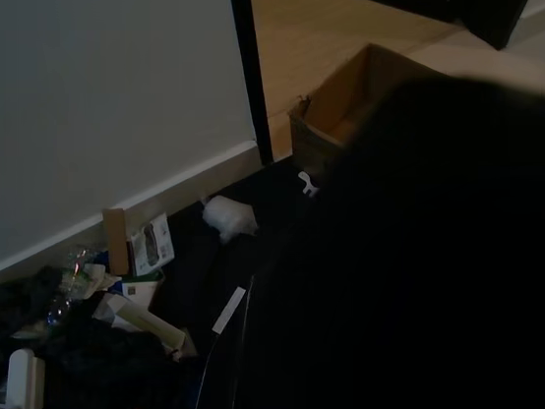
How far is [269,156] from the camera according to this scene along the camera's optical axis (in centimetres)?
91.4

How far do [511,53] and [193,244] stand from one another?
1.171 metres

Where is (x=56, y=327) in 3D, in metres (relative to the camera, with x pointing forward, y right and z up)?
(0.688, -0.369, -0.211)

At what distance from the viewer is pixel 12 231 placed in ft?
2.272

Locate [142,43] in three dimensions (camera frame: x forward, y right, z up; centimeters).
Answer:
(56.2, -18.6, 22.8)

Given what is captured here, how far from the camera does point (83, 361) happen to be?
0.646 meters

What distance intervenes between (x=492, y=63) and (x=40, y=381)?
1.407m

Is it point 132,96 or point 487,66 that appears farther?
point 487,66

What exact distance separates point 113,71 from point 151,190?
0.282 metres

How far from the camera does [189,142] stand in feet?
2.502

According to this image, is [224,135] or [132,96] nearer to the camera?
[132,96]

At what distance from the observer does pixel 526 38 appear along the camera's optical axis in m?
1.267

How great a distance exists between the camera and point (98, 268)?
790 millimetres

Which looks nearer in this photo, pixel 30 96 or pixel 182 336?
pixel 30 96

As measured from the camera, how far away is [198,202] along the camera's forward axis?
87.5cm

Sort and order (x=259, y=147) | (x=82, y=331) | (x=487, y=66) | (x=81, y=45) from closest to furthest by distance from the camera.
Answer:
(x=81, y=45) < (x=82, y=331) < (x=259, y=147) < (x=487, y=66)

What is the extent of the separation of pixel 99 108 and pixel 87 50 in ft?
0.323

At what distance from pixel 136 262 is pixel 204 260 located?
0.444ft

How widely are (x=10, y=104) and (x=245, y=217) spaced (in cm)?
41.5

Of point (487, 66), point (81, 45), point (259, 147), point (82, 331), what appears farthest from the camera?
point (487, 66)

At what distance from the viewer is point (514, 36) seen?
122.6cm

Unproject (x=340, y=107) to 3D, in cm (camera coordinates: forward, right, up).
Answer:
(95.4, 16.4, 23.6)

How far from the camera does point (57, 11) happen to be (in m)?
0.475
